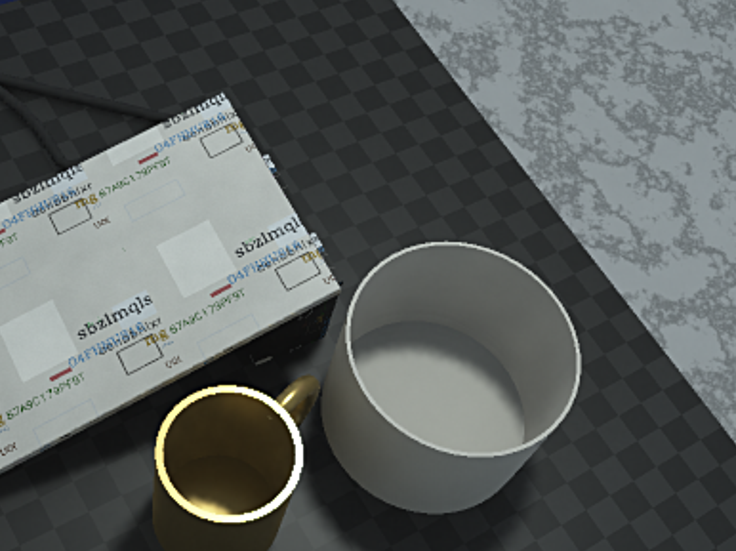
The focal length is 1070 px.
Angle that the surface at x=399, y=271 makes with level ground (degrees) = 90
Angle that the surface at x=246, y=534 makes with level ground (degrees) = 90
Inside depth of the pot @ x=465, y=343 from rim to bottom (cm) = 8
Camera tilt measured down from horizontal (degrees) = 56
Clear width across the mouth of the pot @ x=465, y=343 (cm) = 12
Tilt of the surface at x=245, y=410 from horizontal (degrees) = 90
